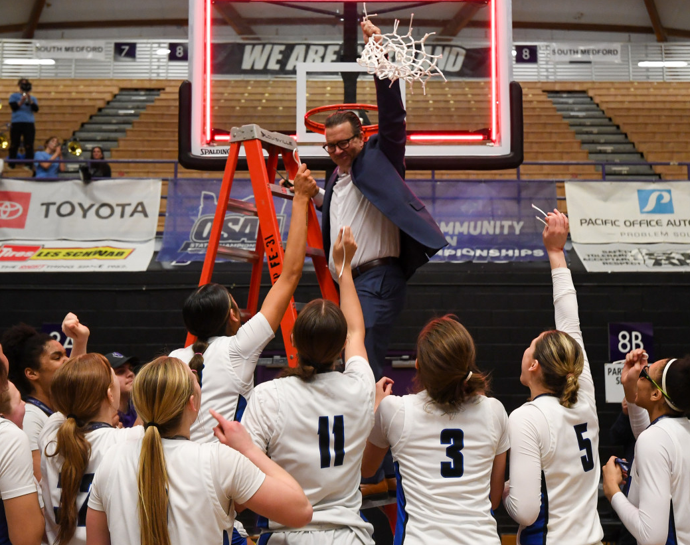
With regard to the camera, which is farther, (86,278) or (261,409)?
(86,278)

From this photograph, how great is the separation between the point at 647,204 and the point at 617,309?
4.95 feet

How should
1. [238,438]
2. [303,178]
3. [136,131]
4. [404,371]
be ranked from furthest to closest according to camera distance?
[136,131] > [404,371] > [303,178] > [238,438]

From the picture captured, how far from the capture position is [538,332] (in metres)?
8.89

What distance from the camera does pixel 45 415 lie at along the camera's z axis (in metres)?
3.34

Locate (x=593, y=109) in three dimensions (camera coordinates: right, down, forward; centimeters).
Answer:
(552, -361, 1705)

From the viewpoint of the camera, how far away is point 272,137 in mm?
4187

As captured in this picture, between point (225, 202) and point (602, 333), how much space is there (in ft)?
20.2

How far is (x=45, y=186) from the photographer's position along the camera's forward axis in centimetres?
974

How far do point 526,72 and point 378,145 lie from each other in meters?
15.8

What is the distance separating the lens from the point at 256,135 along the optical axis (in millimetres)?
4050

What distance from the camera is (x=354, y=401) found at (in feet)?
8.73

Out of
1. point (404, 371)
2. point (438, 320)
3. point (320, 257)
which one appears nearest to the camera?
point (438, 320)

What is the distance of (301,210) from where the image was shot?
3.32 meters

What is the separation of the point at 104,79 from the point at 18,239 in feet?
33.5

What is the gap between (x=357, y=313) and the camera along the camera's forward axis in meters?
3.07

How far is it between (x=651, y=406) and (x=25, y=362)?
8.96ft

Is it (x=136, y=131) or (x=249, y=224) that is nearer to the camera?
(x=249, y=224)

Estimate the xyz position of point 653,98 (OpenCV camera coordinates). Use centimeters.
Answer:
(712, -402, 1773)

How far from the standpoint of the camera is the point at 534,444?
2.85 metres

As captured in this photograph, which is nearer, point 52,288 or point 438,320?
point 438,320

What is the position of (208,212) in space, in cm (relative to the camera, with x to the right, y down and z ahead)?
(-170, -75, 953)

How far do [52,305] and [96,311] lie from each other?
528 millimetres
